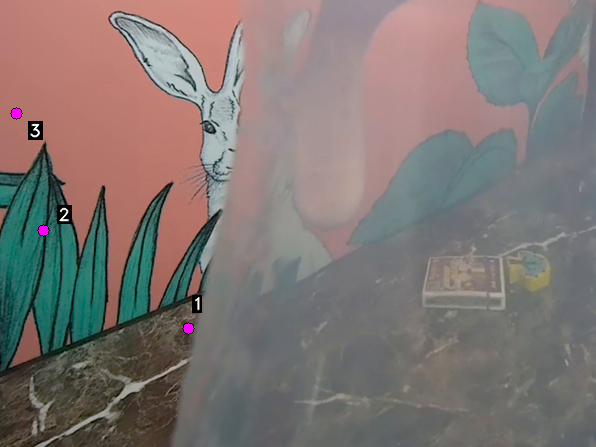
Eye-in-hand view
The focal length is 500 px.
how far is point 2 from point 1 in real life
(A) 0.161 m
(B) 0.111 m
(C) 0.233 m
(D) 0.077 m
(A) 0.161 m

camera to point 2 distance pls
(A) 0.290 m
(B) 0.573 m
(B) 0.573 m

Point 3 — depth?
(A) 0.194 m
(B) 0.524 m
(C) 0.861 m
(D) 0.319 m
(B) 0.524 m

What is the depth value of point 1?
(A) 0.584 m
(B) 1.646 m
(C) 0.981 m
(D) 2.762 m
(A) 0.584 m

